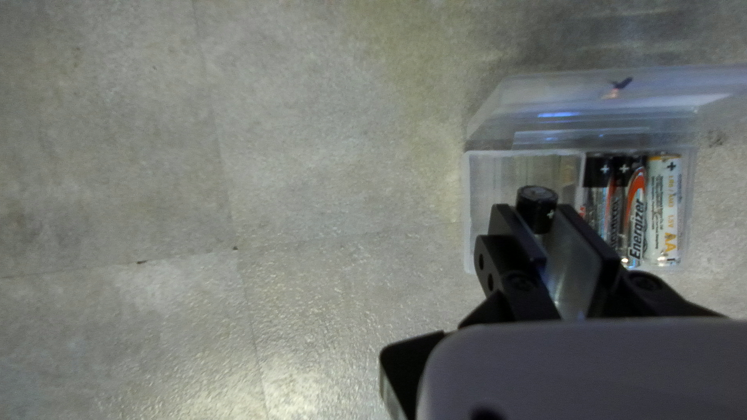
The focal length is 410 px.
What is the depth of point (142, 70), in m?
0.207
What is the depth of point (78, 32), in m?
0.206
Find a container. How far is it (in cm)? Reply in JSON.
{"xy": [469, 210], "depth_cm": 20.9}
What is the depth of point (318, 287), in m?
0.219
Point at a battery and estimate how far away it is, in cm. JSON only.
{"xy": [537, 201], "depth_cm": 14.5}
